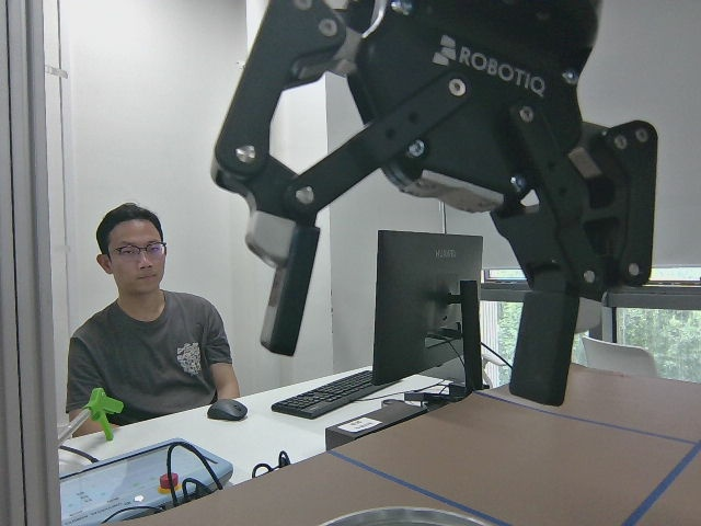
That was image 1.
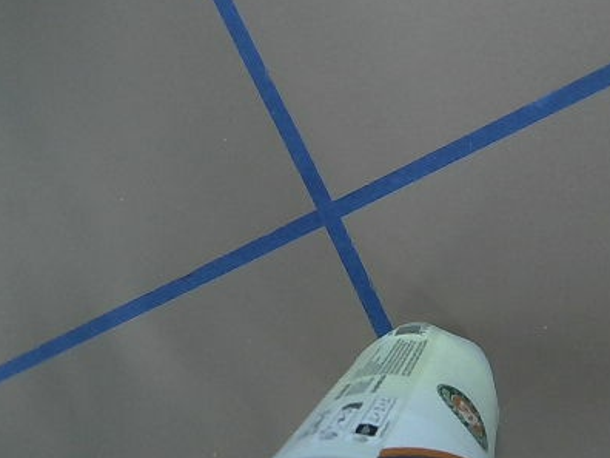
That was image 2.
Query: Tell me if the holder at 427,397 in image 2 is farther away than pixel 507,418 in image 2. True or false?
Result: False.
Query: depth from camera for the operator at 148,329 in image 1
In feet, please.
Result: 5.0 ft.
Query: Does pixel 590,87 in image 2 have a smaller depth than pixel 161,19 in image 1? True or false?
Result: True.
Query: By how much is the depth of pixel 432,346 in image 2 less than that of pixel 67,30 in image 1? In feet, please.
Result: 6.5 ft.
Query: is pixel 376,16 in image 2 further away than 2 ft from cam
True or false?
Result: False.
